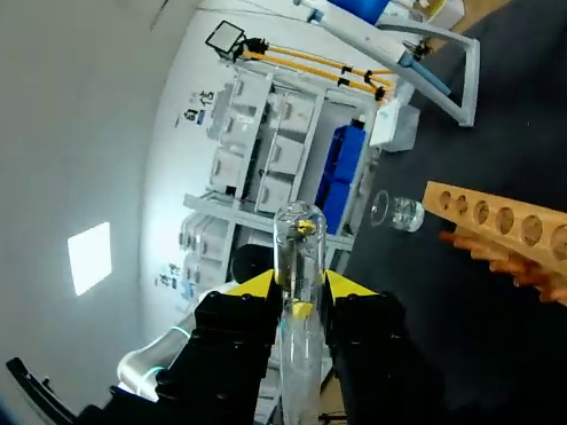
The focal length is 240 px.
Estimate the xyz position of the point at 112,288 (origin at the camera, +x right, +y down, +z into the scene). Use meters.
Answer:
(-2.004, 0.943, 2.220)

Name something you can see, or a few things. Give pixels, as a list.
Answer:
- glass beaker (394, 213)
- test tube (299, 262)

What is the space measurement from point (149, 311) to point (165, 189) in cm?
187.6

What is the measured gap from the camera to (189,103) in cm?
223.4

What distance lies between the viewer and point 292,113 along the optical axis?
5.433 feet

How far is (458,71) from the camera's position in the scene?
0.973ft

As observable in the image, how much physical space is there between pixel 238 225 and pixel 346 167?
3.583 feet

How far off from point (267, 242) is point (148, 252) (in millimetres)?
1714

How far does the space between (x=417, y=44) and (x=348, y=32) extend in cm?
273.2

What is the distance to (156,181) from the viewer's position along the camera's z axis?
96.84 inches

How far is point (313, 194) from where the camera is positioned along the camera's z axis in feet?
7.853

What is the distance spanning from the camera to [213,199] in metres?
2.068

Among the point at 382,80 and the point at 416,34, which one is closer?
the point at 382,80

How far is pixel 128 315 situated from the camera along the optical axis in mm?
2615

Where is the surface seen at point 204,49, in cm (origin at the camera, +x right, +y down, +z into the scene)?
(-90.2, -172.1, 208.5)

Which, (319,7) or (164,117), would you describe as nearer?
(319,7)

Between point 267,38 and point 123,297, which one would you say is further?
point 123,297

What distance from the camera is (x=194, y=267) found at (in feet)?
6.774
